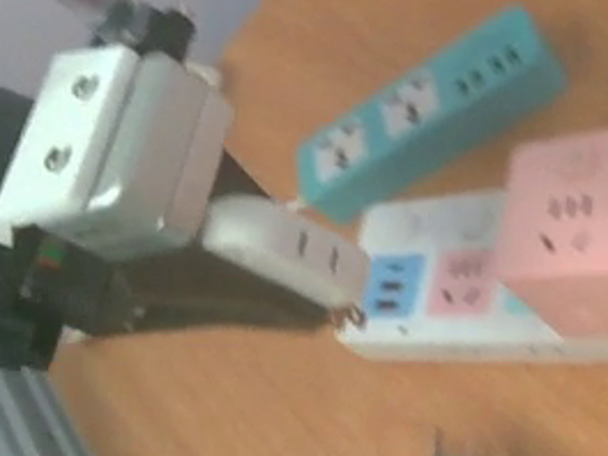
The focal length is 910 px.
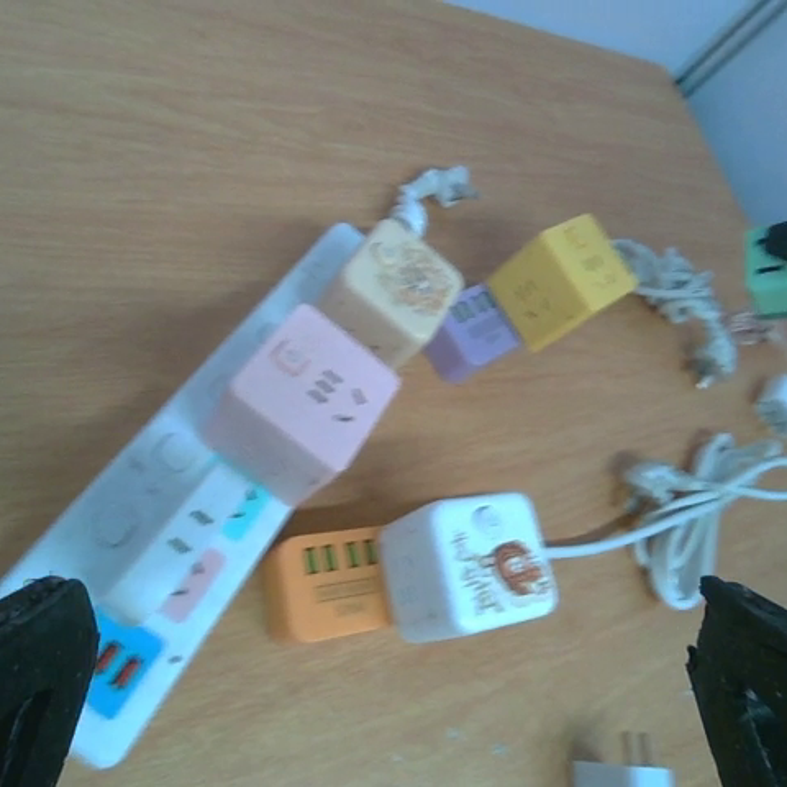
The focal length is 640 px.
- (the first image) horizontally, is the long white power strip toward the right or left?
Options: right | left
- right
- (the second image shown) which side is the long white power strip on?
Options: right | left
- left
